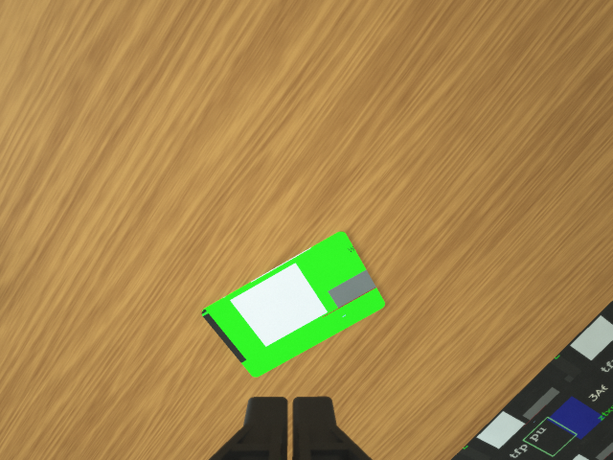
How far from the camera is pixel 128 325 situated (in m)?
0.211

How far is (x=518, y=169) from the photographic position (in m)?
0.210

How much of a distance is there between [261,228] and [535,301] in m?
0.169

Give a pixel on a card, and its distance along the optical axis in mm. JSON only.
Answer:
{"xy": [295, 305], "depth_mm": 220}

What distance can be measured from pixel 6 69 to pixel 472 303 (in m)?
0.251

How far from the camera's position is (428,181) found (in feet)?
0.673

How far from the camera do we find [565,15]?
18.5cm

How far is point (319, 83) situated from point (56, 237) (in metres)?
0.139

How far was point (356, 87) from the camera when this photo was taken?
18.3cm

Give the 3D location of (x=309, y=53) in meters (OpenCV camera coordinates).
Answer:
(0.001, -0.075, 0.175)

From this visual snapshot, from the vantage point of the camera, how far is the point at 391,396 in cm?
25.5

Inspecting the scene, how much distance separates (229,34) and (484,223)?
15.6 centimetres

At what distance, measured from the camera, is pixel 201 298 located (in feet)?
0.693

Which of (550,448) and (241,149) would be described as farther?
(550,448)

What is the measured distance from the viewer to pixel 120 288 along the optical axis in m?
0.203

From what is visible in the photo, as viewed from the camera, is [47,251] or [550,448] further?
[550,448]

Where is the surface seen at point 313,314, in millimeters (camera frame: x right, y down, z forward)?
(4, 46, 224)

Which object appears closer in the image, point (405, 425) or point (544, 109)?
point (544, 109)
